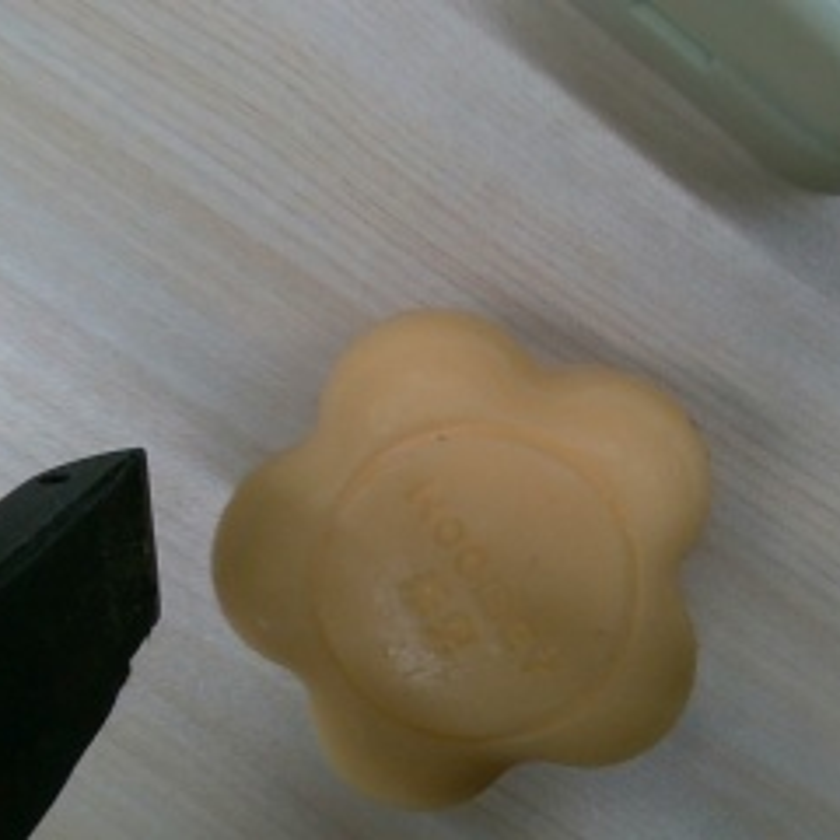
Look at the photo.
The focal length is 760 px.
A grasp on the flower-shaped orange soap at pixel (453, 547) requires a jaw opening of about 5.9 cm.
